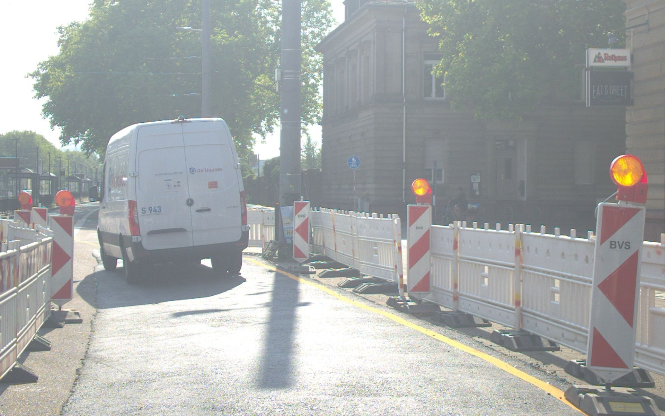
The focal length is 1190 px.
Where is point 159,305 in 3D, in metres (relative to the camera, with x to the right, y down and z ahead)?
(-2.24, 1.33, 15.62)

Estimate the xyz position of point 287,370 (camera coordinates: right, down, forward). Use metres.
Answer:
(-0.33, 1.28, 9.19)

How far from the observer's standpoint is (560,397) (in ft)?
25.6

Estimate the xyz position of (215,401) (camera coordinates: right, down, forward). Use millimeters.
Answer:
(-786, 1343, 8117)

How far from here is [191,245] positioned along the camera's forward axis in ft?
61.8

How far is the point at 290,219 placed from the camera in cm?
2539

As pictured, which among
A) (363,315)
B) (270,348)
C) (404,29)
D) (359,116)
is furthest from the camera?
(359,116)

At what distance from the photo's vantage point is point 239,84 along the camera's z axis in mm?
68471

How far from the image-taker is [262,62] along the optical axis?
7260 cm

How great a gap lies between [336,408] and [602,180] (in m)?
50.1

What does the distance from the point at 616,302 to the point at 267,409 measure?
233 cm

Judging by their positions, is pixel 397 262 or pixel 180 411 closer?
pixel 180 411

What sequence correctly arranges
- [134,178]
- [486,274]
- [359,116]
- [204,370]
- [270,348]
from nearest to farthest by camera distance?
[204,370], [270,348], [486,274], [134,178], [359,116]

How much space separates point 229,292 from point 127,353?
5420 mm

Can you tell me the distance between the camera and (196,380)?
907cm

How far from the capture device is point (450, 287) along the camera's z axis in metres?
13.8

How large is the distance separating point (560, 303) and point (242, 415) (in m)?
3.85

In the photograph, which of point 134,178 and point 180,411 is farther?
point 134,178

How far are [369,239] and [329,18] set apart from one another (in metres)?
55.6

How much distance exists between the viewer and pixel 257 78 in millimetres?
69864

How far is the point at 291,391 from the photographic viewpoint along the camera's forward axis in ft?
27.1

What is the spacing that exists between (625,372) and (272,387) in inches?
98.1

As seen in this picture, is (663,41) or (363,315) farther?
(663,41)
